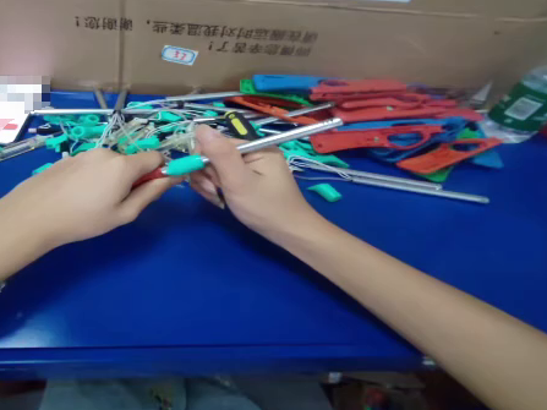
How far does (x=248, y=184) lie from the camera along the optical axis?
0.278 m

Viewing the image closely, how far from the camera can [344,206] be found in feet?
1.414

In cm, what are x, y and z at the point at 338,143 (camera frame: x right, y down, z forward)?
(7.1, -9.4, 47.0)

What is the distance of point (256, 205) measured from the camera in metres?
0.282

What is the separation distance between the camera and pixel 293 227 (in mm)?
291

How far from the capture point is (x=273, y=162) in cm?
29.0

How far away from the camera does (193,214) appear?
0.324 meters

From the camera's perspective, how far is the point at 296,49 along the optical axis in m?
0.472

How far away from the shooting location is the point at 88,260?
292mm

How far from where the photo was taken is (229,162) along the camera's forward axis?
0.881 feet
